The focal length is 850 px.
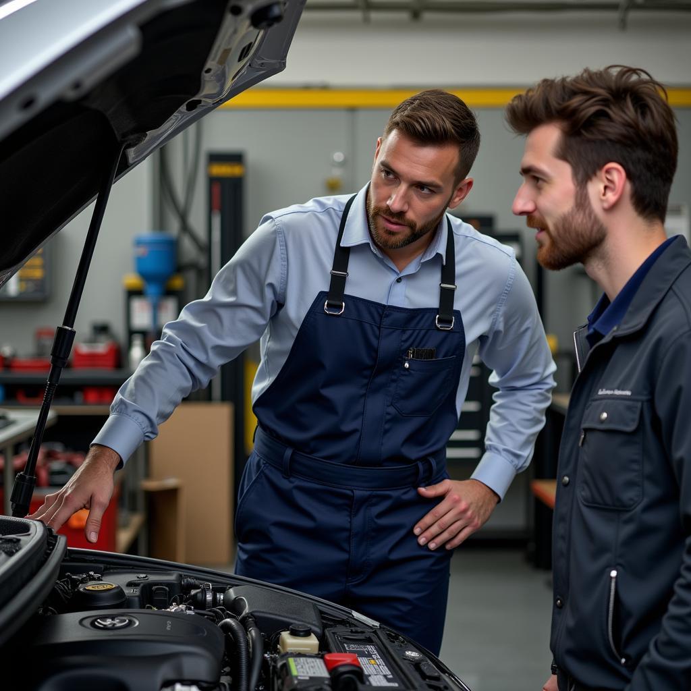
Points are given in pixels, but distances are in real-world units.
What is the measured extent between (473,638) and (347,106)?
2.99m

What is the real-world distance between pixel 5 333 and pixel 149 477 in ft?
4.16

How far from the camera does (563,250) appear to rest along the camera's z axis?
1.19m

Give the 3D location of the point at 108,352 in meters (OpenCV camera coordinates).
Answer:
(-1.27, 0.04, 4.55)

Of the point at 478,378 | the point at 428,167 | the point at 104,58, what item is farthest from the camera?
the point at 478,378

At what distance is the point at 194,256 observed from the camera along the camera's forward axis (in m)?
5.07

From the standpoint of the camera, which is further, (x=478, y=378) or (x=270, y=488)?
(x=478, y=378)

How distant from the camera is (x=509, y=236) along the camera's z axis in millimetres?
4684

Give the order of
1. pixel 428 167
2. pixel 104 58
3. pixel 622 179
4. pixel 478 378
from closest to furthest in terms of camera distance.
pixel 104 58, pixel 622 179, pixel 428 167, pixel 478 378

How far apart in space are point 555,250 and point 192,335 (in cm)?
80

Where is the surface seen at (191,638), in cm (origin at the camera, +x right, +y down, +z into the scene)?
(-18, 34, 99)

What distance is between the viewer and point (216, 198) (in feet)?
15.4

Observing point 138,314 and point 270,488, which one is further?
point 138,314

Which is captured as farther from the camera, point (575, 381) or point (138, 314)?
point (138, 314)

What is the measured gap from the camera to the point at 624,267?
3.84 feet

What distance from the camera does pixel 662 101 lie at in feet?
3.82

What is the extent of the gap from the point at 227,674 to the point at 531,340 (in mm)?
1150

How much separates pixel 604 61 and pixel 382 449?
417cm

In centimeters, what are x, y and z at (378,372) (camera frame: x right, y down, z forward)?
(7, 5, 169)

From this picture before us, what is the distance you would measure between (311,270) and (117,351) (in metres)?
3.13

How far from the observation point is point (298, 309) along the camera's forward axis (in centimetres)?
172

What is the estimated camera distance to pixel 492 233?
475 cm

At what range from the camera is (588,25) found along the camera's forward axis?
16.6 ft
